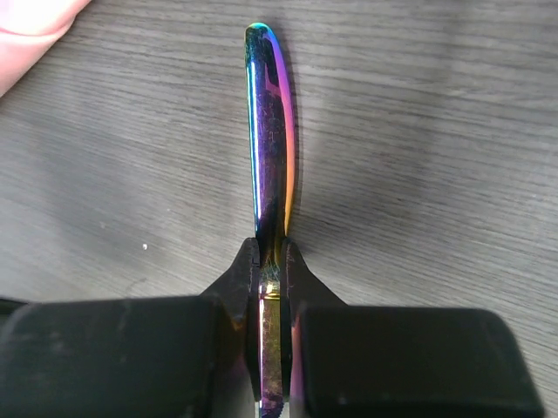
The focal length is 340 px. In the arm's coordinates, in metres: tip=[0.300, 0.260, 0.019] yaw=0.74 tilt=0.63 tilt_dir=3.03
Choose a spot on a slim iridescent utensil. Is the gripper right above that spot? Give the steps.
Slim iridescent utensil: at (270, 108)
Spot straight below the gripper: (273, 249)
Offset right in the image ~ 0.001 m
Offset up in the image ~ 0.060 m
Image right, in the arm's axes = (cos(yaw), sin(yaw)) = (cos(0.74), sin(0.74)) = (0.738, 0.674)
Image up, in the arm's axes = (-sin(yaw), cos(yaw)) = (-0.674, 0.738)
Move = offset right * image right + offset up * image up = 0.001 * (0.738, 0.674) + 0.060 * (-0.674, 0.738) = (-0.040, 0.045) m
Target = tip + move = (0.300, 0.260) + (-0.040, 0.045) = (0.260, 0.305) m
Length of the move = sqrt((-0.040)**2 + 0.045**2) = 0.060 m
Lined up (within 0.02 m)? 0.060 >= 0.02, so no
